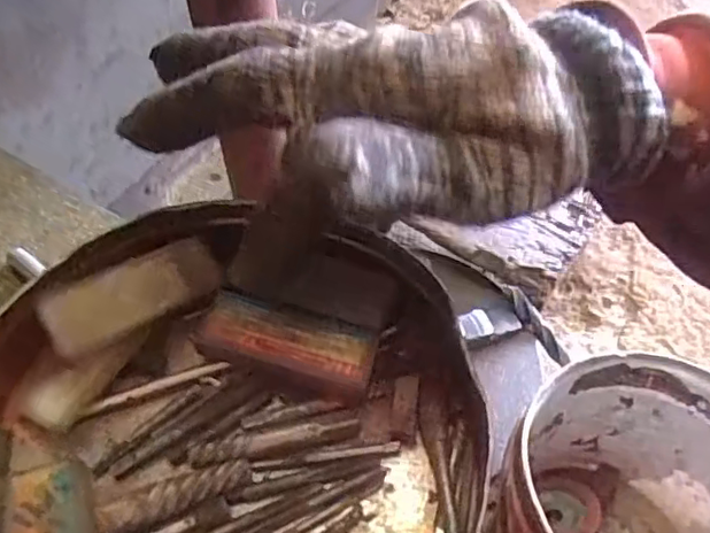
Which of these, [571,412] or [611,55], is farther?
[571,412]

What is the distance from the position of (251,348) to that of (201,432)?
0.131 ft

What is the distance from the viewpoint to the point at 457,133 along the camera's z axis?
0.748ft

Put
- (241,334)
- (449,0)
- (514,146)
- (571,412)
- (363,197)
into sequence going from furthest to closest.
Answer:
(449,0), (571,412), (241,334), (514,146), (363,197)

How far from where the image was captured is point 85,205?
42.4cm

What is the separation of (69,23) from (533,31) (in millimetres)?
378

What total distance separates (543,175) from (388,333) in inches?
4.31

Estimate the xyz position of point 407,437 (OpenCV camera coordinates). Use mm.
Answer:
(22, 70, 284)

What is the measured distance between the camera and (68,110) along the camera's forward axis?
524 millimetres

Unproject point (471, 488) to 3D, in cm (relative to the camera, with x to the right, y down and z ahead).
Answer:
(4.6, 8.7, 26.9)

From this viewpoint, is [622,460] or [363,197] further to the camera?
[622,460]

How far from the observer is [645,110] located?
0.783 ft

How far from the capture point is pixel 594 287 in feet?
2.531

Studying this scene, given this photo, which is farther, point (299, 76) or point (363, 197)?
point (299, 76)

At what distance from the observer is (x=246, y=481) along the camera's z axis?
0.890ft

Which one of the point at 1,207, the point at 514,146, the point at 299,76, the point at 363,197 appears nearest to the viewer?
the point at 363,197

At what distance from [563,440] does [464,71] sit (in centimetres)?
47.0

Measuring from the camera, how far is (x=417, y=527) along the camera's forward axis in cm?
26.7

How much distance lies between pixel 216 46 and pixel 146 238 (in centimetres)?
8.8

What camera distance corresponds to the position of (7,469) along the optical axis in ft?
0.857

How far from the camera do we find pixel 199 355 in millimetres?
301

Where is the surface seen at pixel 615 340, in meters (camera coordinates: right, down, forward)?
(0.276, 0.079, 0.731)
